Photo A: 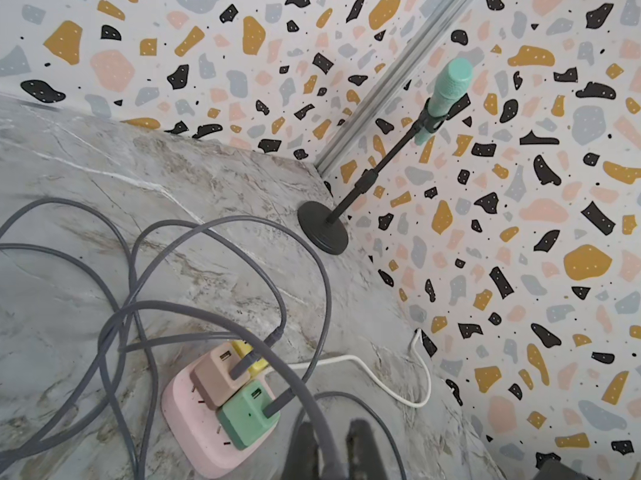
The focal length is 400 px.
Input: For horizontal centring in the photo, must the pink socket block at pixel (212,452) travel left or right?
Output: right
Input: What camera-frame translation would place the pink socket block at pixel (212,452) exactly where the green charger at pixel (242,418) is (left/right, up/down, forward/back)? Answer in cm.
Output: 2.7 right, 2.7 up and 0.1 forward
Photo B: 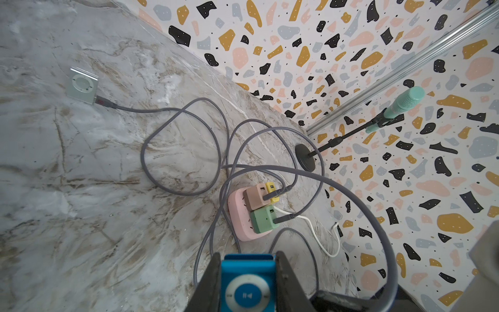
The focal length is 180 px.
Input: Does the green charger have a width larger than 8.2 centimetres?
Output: Nope
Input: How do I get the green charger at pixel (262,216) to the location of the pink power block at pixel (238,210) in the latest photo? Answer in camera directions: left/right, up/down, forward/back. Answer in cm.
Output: 4.6 left, 0.8 up and 0.6 forward
